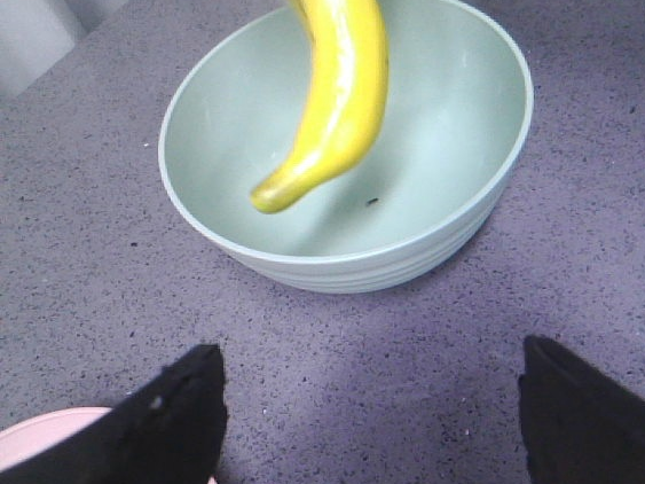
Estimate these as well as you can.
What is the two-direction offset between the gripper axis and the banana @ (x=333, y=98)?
0.5 in left, then 1.9 in up

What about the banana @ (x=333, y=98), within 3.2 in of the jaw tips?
Nope

